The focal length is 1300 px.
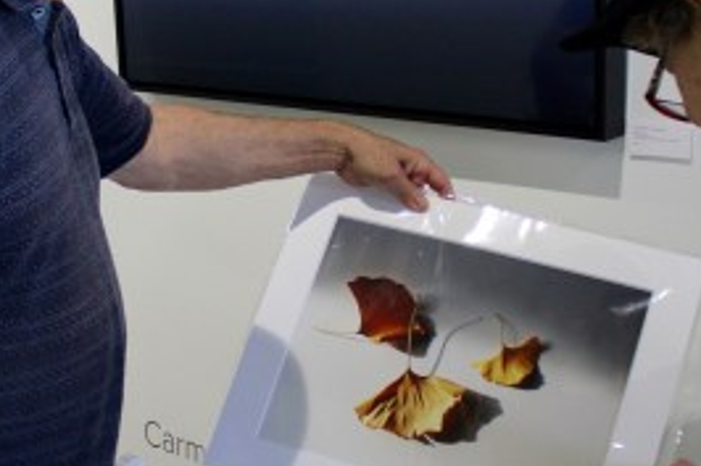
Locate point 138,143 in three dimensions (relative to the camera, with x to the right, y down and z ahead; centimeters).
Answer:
(-27, -12, 167)

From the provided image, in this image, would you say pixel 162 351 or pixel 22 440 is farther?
pixel 162 351

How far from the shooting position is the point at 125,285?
2362mm

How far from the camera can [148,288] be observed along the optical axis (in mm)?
2317

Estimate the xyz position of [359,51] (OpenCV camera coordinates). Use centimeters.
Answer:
(1, -25, 181)

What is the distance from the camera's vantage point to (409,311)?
4.99 feet

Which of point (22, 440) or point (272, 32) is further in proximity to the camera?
point (272, 32)

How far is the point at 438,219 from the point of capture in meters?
1.52

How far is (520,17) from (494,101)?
12 cm

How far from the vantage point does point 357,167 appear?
1.58 metres

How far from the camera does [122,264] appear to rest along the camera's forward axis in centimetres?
236

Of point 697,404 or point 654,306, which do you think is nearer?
point 654,306

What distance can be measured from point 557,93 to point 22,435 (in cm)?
77

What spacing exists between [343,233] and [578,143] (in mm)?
346

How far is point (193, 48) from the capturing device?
6.64 ft

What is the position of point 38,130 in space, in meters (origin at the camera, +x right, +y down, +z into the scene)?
(-0.31, -0.10, 1.26)

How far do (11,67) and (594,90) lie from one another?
724 mm

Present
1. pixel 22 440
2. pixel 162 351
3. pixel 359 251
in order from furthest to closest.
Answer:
pixel 162 351, pixel 359 251, pixel 22 440

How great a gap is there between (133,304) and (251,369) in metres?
0.87

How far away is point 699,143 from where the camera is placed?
1.58 metres

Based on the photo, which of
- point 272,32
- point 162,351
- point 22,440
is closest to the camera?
point 22,440

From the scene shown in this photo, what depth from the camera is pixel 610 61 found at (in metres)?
1.59

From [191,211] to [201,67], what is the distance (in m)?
0.29
